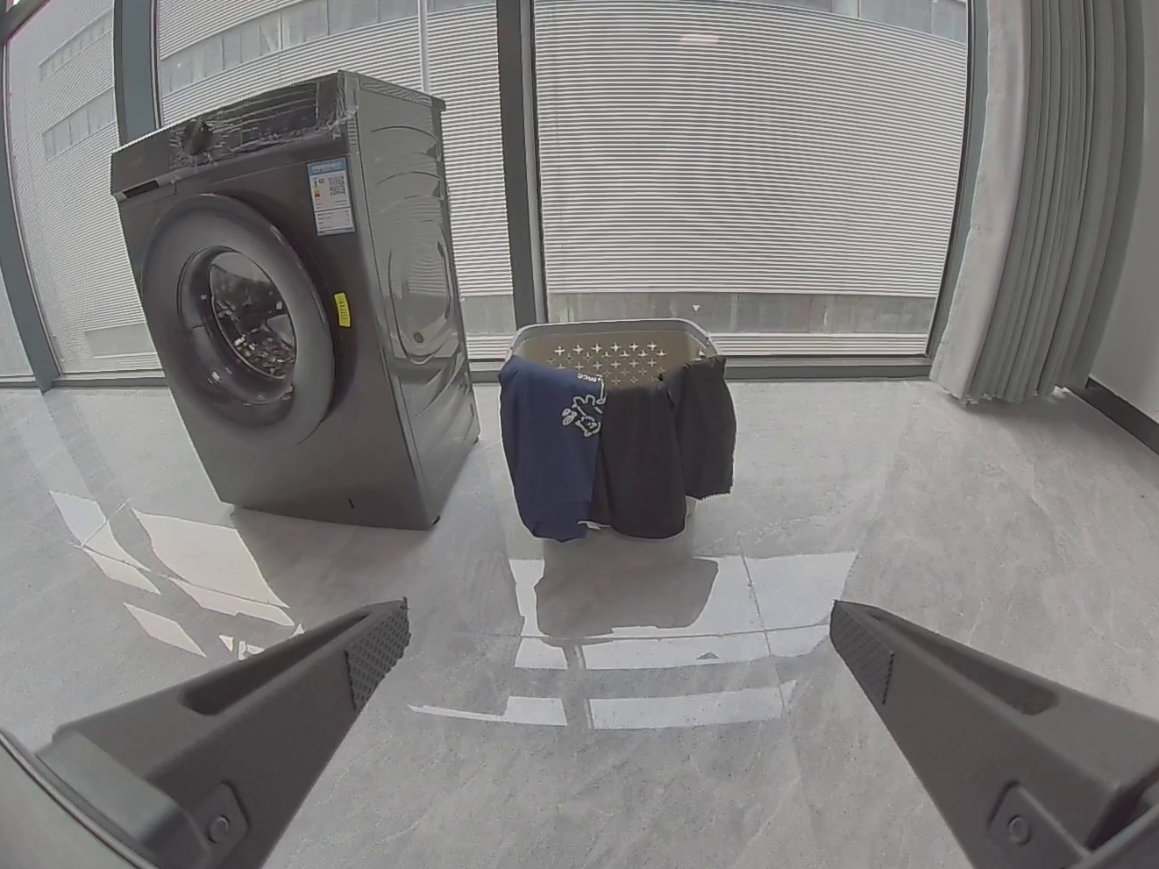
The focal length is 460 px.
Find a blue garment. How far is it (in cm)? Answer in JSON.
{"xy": [551, 408], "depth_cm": 70.9}
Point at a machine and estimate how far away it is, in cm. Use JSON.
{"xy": [287, 217], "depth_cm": 59.3}
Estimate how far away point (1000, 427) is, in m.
1.153
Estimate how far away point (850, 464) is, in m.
1.054
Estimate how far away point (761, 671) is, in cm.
59.5
